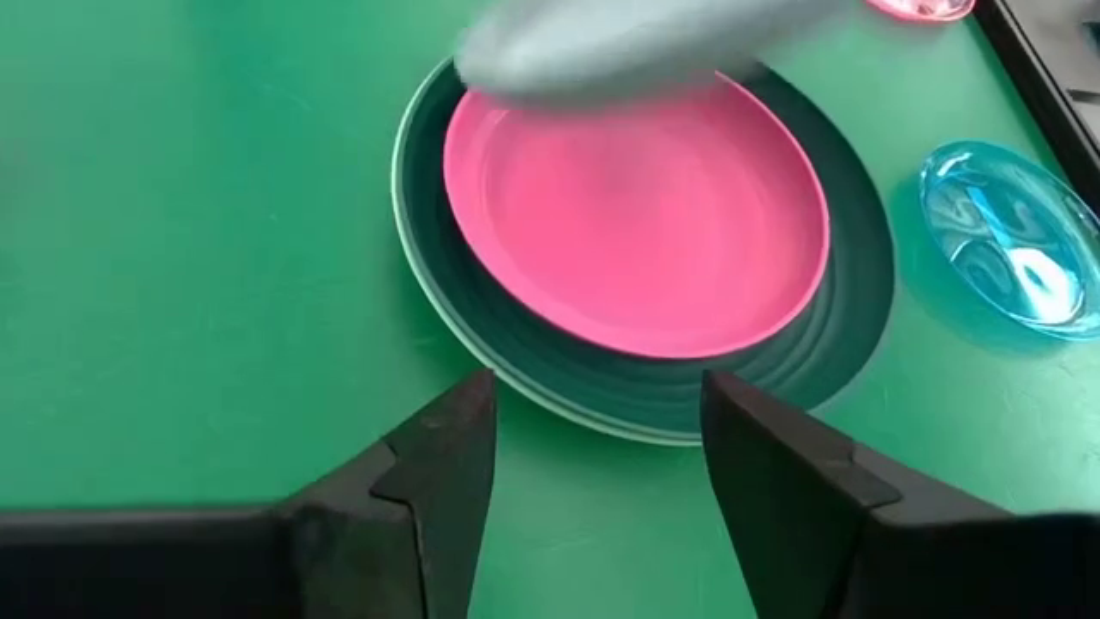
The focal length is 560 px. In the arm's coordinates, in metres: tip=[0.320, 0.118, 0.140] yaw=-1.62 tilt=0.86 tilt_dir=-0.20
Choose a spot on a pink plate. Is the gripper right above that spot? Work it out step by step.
Pink plate: pixel (636, 214)
Going straight down, the gripper lands at: (513, 511)
Offset right in the picture ≈ 0.060 m
Offset up in the picture ≈ 0.151 m
Picture right, in the arm's axes = (cos(yaw), sin(yaw)) = (cos(-1.62), sin(-1.62)) = (-0.049, -0.999)
Picture up, in the arm's axes = (-sin(yaw), cos(yaw)) = (0.999, -0.049)
Move = offset right × picture right + offset up × picture up = 0.060 × (-0.049, -0.999) + 0.151 × (0.999, -0.049) = (0.148, -0.067) m
Goal = tip + move = (0.320, 0.118) + (0.148, -0.067) = (0.468, 0.051) m
Distance to move = √(0.148² + (-0.067)²) = 0.162 m
Lined up (within 0.02 m)? 0.162 ≥ 0.02, so no
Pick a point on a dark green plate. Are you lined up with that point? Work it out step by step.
Dark green plate: pixel (851, 277)
Going straight down, the gripper lands at: (513, 511)
Offset right in the picture ≈ 0.164 m
Offset up in the picture ≈ 0.111 m
Picture right, in the arm's axes = (cos(yaw), sin(yaw)) = (cos(-1.62), sin(-1.62)) = (-0.049, -0.999)
Picture up, in the arm's axes = (-sin(yaw), cos(yaw)) = (0.999, -0.049)
Move = offset right × picture right + offset up × picture up = 0.164 × (-0.049, -0.999) + 0.111 × (0.999, -0.049) = (0.103, -0.169) m
Goal = tip + move = (0.320, 0.118) + (0.103, -0.169) = (0.423, -0.051) m
Distance to move = √(0.103² + (-0.169)²) = 0.198 m
Lined up (within 0.02 m)? 0.198 ≥ 0.02, so no
